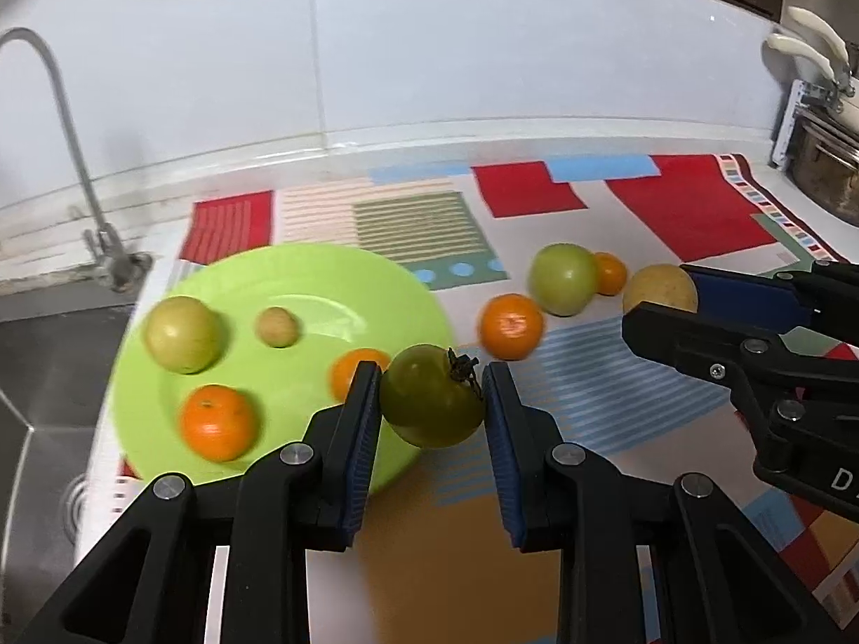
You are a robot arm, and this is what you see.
A robot ignoring depth compares the image sizes of the green fruit seen at column 430, row 393 and the small orange seen at column 512, row 324. Would it underestimate or overestimate the true size of the green fruit seen at column 430, row 393 relative to the small orange seen at column 512, row 324? overestimate
If a sensor reports each object's distance from the lens in meters, which reading would be higher, the green fruit seen at column 430, row 393 or the small orange seen at column 512, row 324? the small orange
